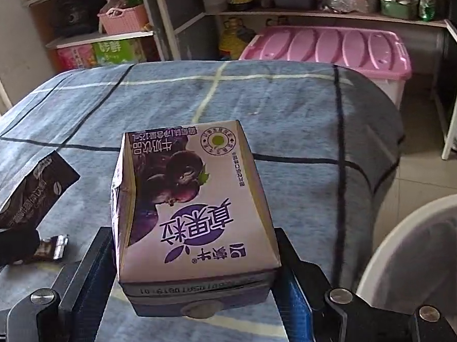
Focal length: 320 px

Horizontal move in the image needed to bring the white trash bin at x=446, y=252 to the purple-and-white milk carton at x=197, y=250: left.
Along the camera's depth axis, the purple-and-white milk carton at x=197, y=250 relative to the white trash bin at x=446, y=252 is closer.
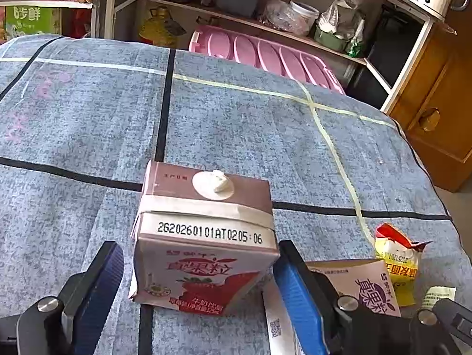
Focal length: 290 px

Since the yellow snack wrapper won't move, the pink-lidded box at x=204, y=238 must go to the right in the image to meet it.
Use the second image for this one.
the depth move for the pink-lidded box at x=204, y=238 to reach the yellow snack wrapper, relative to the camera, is farther
